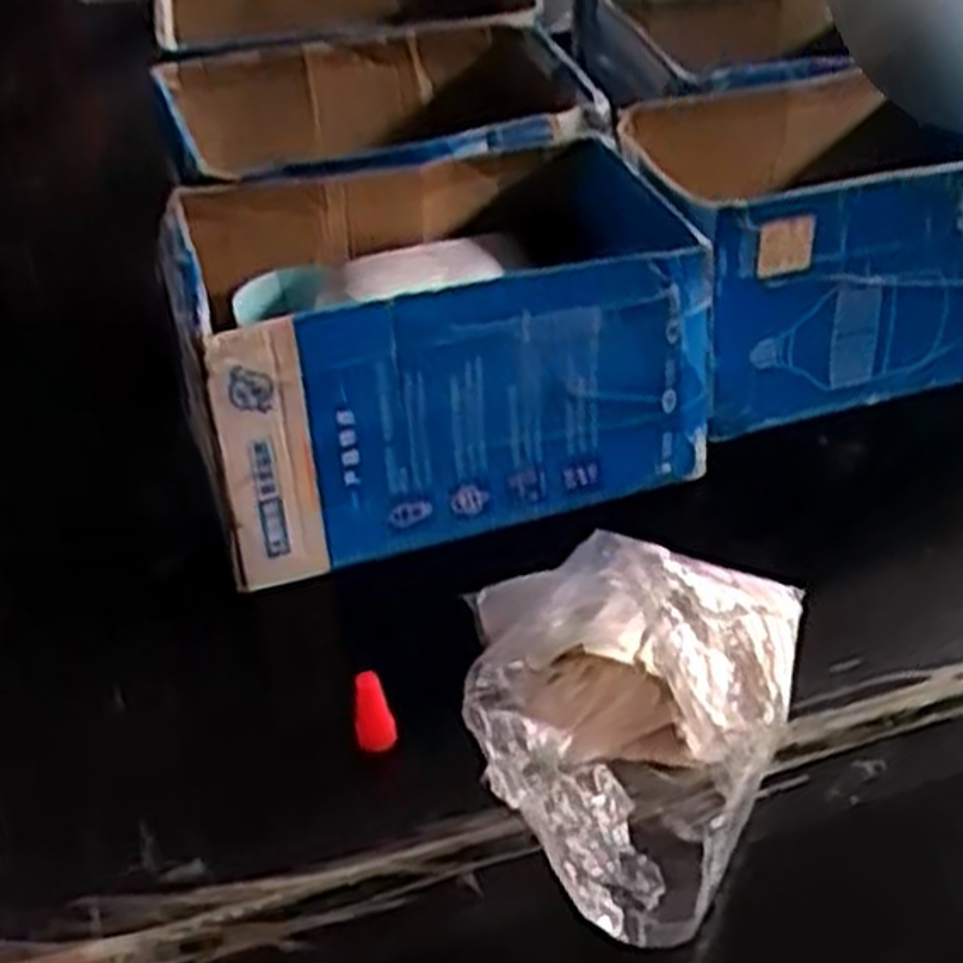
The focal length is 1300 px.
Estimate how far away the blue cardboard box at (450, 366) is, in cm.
75.1
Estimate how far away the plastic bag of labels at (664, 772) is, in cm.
58.9
